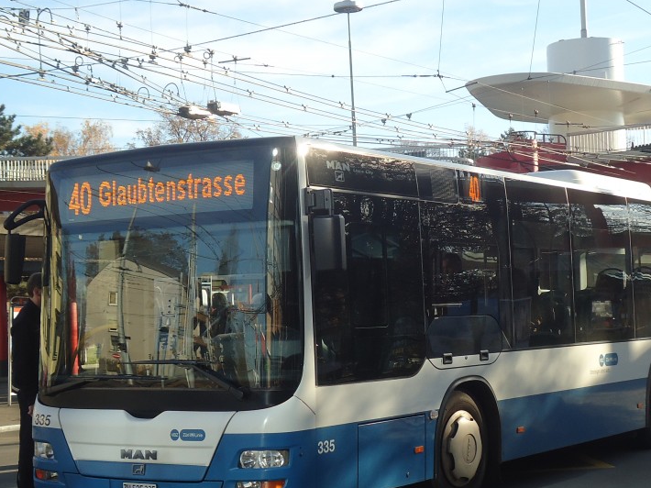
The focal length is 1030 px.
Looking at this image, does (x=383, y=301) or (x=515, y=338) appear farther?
(x=515, y=338)

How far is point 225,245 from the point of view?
755 centimetres

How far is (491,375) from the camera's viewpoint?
9127 millimetres

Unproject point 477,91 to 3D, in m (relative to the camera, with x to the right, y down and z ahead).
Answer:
(6.69, -6.73, 45.38)

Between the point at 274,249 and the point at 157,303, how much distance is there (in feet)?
3.23

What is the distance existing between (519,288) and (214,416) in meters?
3.63

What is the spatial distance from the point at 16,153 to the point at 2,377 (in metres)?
23.9

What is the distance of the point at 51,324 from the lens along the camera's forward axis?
27.0 ft

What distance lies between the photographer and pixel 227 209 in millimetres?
7598

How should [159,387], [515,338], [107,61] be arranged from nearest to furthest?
[159,387] → [515,338] → [107,61]

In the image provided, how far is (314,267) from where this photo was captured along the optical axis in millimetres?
7411

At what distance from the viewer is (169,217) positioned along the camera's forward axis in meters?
7.80

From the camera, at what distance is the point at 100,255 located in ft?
26.3

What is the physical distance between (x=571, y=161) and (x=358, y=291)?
33279 mm

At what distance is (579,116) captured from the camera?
47.2 metres

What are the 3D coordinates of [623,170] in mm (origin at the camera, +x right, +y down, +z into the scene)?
(12028, -2985, 41063)

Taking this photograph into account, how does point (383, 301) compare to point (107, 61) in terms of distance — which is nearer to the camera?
point (383, 301)

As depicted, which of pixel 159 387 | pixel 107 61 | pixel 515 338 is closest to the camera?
pixel 159 387

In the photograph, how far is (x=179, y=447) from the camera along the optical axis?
743 cm

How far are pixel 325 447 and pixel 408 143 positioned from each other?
55.9ft

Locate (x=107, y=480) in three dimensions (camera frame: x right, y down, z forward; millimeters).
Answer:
(-1609, 1750, 7735)

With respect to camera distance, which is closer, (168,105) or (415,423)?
(415,423)

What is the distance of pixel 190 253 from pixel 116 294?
675 millimetres
